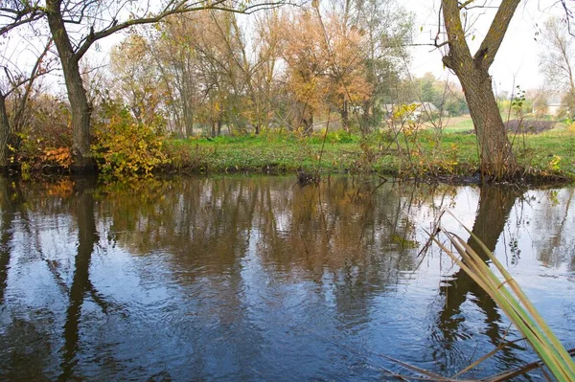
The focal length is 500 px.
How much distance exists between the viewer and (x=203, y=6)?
13.6m

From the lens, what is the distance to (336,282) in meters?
4.68

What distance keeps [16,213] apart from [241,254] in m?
4.88

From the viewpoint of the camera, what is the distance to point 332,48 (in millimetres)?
28562

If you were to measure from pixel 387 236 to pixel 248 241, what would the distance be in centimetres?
183

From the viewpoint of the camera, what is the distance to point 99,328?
12.0 ft

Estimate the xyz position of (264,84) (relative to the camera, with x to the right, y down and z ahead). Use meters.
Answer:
(-1.34, -6.35, 29.75)

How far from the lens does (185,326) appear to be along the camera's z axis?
12.2ft

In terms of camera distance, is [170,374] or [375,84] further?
[375,84]

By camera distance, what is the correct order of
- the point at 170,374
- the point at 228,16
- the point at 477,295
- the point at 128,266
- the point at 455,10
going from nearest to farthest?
the point at 170,374 < the point at 477,295 < the point at 128,266 < the point at 455,10 < the point at 228,16

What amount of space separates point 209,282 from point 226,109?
28.3 metres

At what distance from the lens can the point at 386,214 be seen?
8.14 metres

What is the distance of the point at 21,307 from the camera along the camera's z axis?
408 centimetres

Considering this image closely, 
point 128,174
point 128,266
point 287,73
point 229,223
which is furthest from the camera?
point 287,73

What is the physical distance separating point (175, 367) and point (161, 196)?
7.69 m

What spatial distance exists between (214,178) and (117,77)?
26.7 meters

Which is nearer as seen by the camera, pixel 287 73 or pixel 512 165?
pixel 512 165

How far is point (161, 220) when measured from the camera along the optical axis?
7.75m

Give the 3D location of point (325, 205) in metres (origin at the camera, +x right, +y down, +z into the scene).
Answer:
(0.69, 0.26, 9.14)

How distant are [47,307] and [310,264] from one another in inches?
98.9

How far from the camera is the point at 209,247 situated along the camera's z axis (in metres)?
5.99

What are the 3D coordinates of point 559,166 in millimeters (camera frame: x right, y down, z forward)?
(6834, -627, 12531)

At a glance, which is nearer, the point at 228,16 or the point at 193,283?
the point at 193,283
